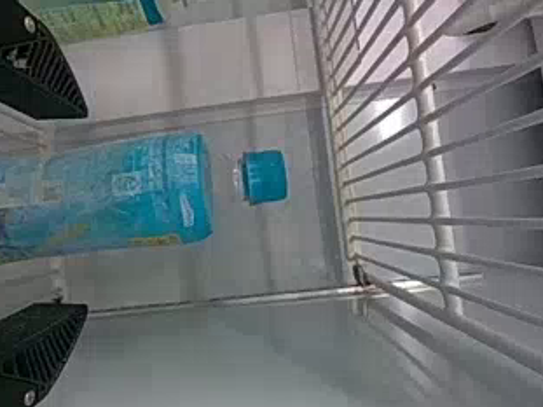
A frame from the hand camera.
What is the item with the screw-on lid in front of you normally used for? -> It is normally used to hold a liquid and pour it out.
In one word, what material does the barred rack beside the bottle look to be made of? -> Wire
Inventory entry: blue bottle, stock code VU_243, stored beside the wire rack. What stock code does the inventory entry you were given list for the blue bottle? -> Stock code VU_243
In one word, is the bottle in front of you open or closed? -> Closed
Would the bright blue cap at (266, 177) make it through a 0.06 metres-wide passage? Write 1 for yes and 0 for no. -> 1
